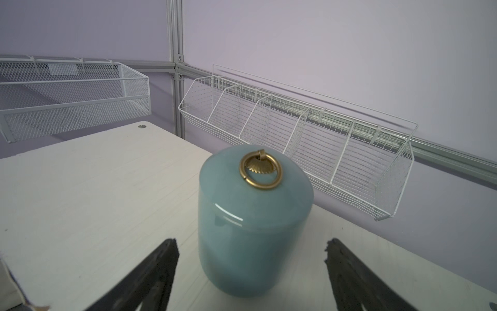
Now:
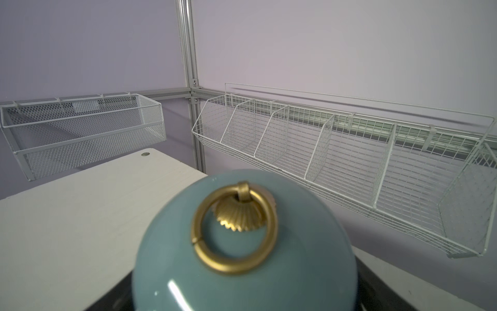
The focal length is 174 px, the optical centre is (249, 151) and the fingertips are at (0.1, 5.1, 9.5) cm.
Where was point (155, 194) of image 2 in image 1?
[160, 162]
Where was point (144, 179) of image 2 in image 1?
[146, 149]
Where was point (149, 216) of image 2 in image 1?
[162, 175]
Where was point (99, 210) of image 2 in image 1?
[112, 171]
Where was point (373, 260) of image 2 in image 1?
[323, 211]
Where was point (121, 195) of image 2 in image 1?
[128, 161]
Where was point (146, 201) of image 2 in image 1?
[154, 166]
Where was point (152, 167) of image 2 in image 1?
[151, 139]
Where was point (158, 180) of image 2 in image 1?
[159, 151]
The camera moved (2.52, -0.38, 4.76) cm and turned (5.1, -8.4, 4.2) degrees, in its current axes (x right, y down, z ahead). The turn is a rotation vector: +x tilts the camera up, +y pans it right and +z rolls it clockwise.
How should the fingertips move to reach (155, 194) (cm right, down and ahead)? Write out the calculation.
Same point in image 1: (160, 162)
Lens distortion: small
Without the rotation = (160, 162) rotated by (-5.1, 8.4, -4.2) degrees = (191, 182)
Shift in x = 191 - 155 = 36 px
Pixels from centre = 191 - 249 = -58 px
Depth = (focal length * move right - pixels from centre * move ahead) / shift = (174 * 2.52 - (-58) * 4.76) / 36 = (438.48 - (-276.08)) / 36 = 714.56 / 36 = 19.8 cm
Right of the camera ~ -10.7 cm
Down from the camera ~ 4.6 cm
Offset = (right, down, depth) - fingertips = (-10.7, 4.6, 19.8) - (0.1, 5.1, 9.5) = (-10.8, -0.5, 10.3) cm
Between the fingers? no
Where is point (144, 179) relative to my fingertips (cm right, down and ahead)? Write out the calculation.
Same point in image 1: (146, 149)
Lens distortion: small
Without the rotation = (146, 149) rotated by (-5.1, 8.4, -4.2) degrees = (178, 170)
Shift in x = 178 - 144 = 34 px
Pixels from centre = 178 - 249 = -71 px
Depth = (focal length * move right - pixels from centre * move ahead) / shift = (174 * 2.52 - (-71) * 4.76) / 34 = (438.48 - (-337.96)) / 34 = 776.44 / 34 = 22.8 cm
Right of the camera ~ -13.9 cm
Down from the camera ~ 3.5 cm
Offset = (right, down, depth) - fingertips = (-13.9, 3.5, 22.8) - (0.1, 5.1, 9.5) = (-14.0, -1.6, 13.3) cm
Between the fingers? no
